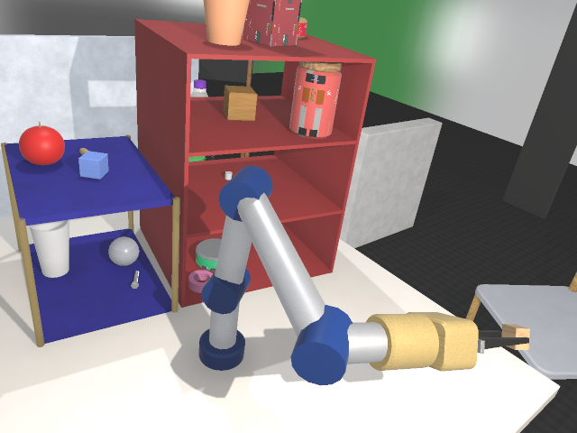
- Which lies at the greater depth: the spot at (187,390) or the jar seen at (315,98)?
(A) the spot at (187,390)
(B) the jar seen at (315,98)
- (B) the jar seen at (315,98)
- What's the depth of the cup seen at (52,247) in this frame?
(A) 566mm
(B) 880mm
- (B) 880mm
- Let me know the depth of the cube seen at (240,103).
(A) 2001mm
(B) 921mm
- (B) 921mm
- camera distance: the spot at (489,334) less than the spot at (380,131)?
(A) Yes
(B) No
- (A) Yes
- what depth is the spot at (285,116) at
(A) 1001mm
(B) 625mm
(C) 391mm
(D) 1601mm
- (A) 1001mm
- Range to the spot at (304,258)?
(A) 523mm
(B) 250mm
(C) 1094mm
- (C) 1094mm
